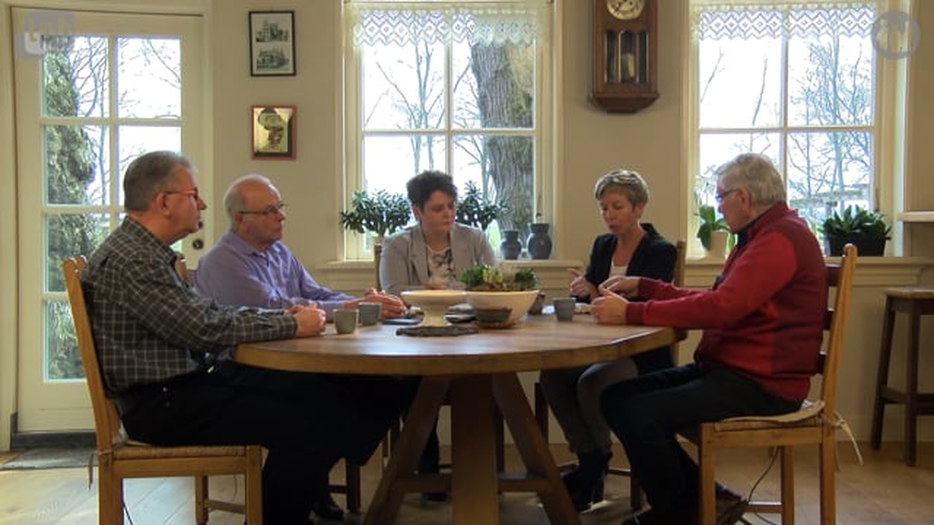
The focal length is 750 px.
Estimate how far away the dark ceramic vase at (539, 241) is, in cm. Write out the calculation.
Edges: (539, 222), (539, 259)
Actual span ≈ 16.8 cm
Span in pixels = 259 - 222 = 37 px
Distance = focal length · actual span / span in pixels = 750 · 16.8 / 37 = 340.5 cm
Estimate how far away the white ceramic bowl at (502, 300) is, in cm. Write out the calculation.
Edges: (466, 300), (537, 298)
Actual span ≈ 17.4 cm
Span in pixels = √((537 - 466)² + (300 - 298)²) = 71 px
Distance = focal length · actual span / span in pixels = 750 · 17.4 / 71 = 183.8 cm
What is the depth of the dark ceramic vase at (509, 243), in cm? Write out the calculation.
Edges: (511, 229), (511, 260)
Actual span ≈ 13.8 cm
Span in pixels = 260 - 229 = 31 px
Distance = focal length · actual span / span in pixels = 750 · 13.8 / 31 = 333.9 cm
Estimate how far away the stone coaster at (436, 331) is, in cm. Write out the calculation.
Edges: (395, 332), (478, 330)
Actual span ≈ 19.7 cm
Span in pixels = √((478 - 395)² + (332 - 330)²) = 83 px
Distance = focal length · actual span / span in pixels = 750 · 19.7 / 83 = 178.0 cm
